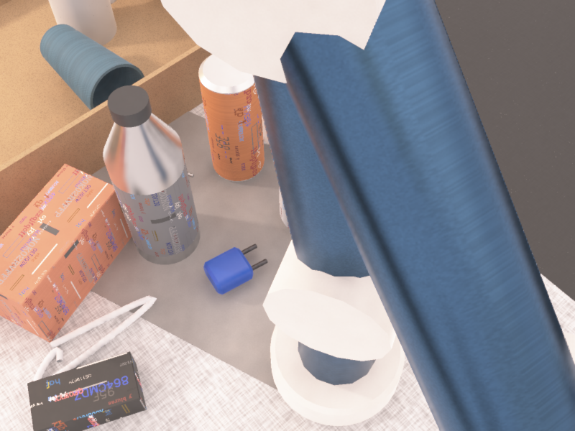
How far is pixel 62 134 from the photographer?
63.3cm

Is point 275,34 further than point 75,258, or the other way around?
point 75,258

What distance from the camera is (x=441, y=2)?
6.657ft

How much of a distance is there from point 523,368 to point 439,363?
0.03m

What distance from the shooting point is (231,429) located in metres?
0.55

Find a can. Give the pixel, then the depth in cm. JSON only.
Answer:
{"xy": [232, 120], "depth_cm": 61.0}

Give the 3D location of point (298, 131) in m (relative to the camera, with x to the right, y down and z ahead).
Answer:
(0.005, -0.037, 0.300)

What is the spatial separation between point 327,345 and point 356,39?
0.845 feet

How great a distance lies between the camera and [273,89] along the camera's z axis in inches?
11.26

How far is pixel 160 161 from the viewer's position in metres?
0.53

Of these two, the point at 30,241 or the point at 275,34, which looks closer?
the point at 275,34

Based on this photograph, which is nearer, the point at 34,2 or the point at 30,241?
the point at 30,241

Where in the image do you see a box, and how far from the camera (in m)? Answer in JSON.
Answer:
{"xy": [59, 251], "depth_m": 0.559}

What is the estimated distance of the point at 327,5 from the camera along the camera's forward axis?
221 millimetres

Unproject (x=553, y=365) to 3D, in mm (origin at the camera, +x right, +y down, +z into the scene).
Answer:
(103, 58, 265)

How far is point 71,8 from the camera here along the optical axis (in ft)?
2.45

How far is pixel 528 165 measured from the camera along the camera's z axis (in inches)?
66.46

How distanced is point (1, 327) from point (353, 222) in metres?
0.45

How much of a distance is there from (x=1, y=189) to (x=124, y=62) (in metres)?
0.17
